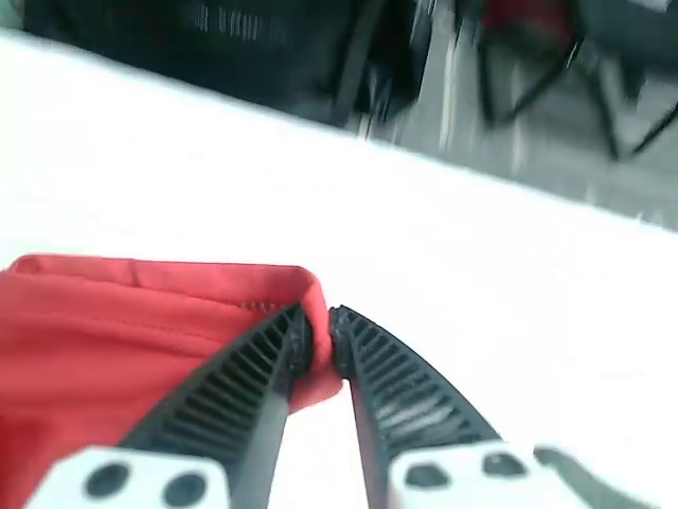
Query: How far is the surface at (433, 182) from me, looking through this camera?
A. 59.3 centimetres B. 25.7 centimetres C. 39.1 centimetres
Result: C. 39.1 centimetres
Query: Estimate the true distance between the surface at (433, 182) and the surface at (246, 17).
A. 21.0 centimetres B. 37.9 centimetres C. 6.4 centimetres D. 11.6 centimetres
Result: B. 37.9 centimetres
Query: Judging from the image, how far is the surface at (509, 241) from the surface at (104, 235)?
A. 29.1 centimetres B. 49.7 centimetres
Result: A. 29.1 centimetres
